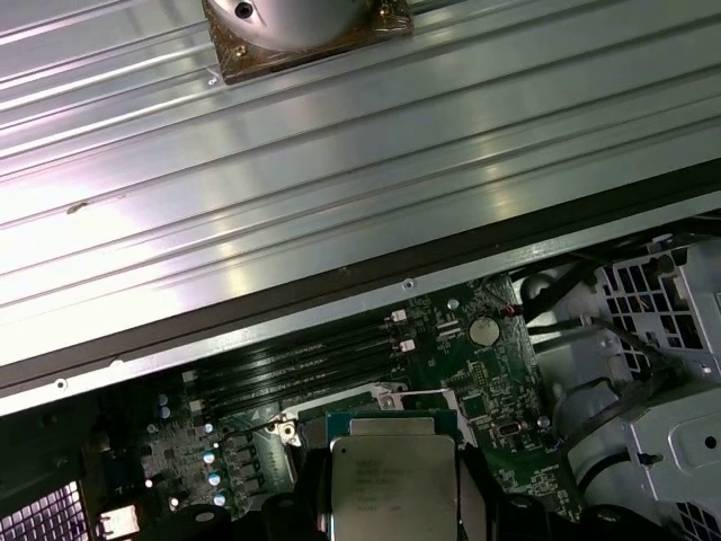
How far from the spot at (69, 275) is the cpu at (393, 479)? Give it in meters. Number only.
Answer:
0.333
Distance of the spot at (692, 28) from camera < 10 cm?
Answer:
nope
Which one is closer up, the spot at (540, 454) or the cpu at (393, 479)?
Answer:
cpu at (393, 479)
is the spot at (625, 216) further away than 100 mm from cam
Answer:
yep
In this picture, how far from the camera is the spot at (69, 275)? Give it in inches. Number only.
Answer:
14.2
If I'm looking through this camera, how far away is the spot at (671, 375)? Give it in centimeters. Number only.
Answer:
24.4
